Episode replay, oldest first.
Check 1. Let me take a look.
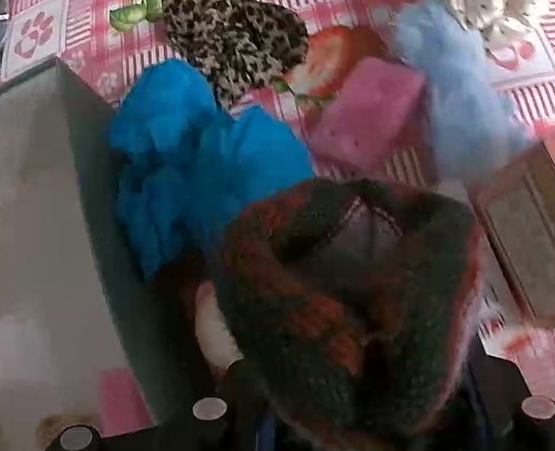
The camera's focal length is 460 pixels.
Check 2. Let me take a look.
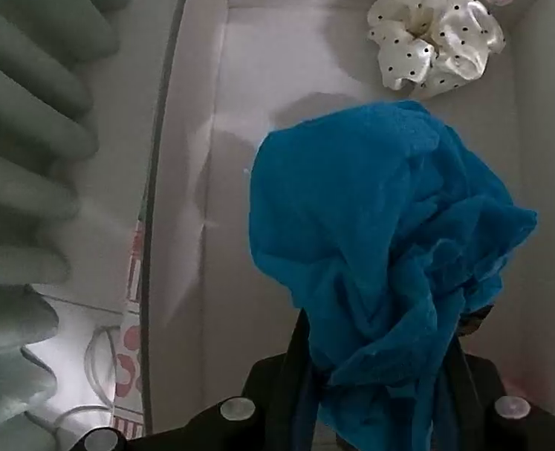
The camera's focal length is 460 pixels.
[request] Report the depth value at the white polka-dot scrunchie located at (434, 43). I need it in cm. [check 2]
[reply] 23.2 cm.
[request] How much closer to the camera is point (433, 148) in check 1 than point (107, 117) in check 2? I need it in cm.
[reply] 62.3 cm.
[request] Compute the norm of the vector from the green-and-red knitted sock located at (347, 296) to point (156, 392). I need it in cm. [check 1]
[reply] 14.9 cm.
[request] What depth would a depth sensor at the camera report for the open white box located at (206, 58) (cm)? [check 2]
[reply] 23.8 cm.
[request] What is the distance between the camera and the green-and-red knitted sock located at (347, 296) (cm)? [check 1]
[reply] 7.3 cm.
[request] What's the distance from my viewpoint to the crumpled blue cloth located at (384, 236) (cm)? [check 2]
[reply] 7.8 cm.
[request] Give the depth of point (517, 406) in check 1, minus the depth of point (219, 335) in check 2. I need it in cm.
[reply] -18.8 cm.
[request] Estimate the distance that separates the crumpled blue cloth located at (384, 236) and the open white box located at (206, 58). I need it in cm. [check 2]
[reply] 19.4 cm.
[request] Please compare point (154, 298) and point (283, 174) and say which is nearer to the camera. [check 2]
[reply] Point (283, 174).
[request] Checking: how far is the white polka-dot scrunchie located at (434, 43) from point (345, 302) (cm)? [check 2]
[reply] 20.3 cm.
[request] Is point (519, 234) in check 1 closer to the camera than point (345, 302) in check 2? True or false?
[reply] False.
